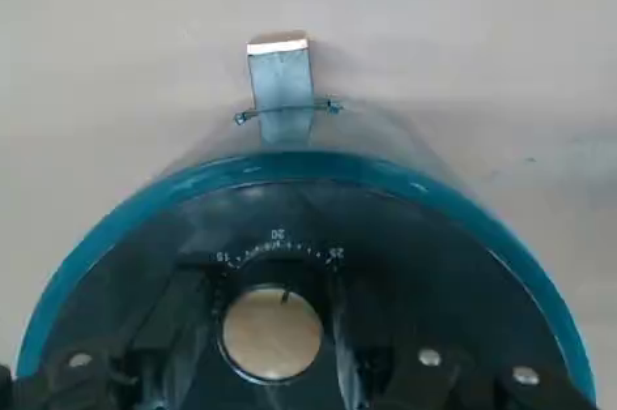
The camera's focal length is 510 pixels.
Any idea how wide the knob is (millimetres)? 30 millimetres
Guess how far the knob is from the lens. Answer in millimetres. 150 millimetres
